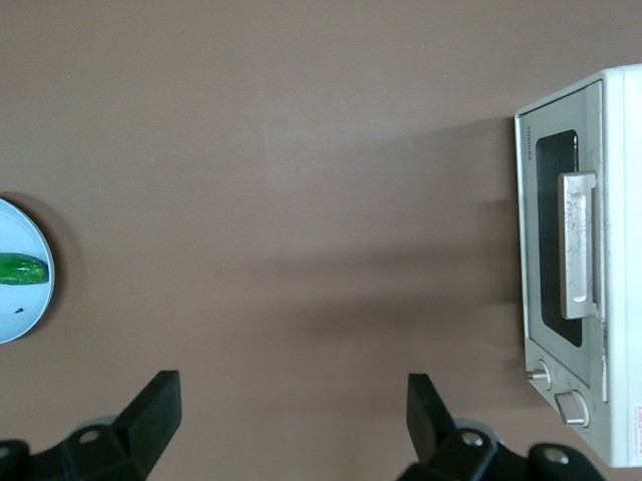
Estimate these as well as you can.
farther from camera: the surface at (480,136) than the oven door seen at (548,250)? Yes.
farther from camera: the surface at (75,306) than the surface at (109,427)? Yes.
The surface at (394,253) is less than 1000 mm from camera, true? Yes.
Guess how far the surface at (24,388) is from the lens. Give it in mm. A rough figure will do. 601
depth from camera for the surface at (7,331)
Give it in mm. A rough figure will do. 578
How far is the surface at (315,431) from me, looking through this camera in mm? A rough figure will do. 587
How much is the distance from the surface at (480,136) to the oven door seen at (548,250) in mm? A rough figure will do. 178
